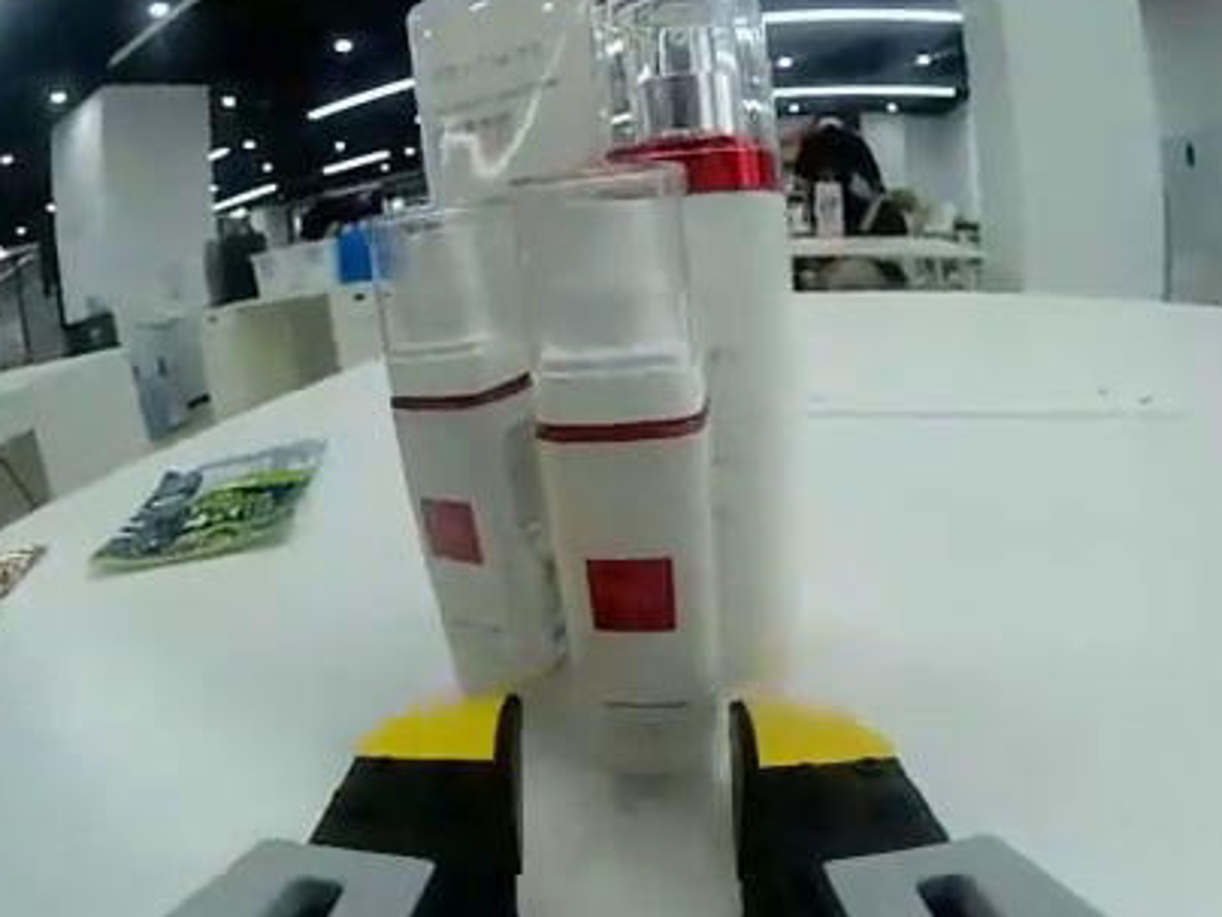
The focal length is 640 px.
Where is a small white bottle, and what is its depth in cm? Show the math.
Location: (603, 255)
Edge pixels: (544, 480), (709, 465)
Size in the image = √((709 - 544)² + (480 - 465)²) = 166 px
Physical size ≈ 2.5 cm
Distance = focal length · physical size / size in the image = 640 · 2.5 / 166 = 9.6 cm
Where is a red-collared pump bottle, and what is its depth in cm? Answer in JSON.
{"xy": [685, 43], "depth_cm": 12.2}
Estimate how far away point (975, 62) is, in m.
2.156
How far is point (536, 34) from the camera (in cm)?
13.3
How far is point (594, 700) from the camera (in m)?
0.107
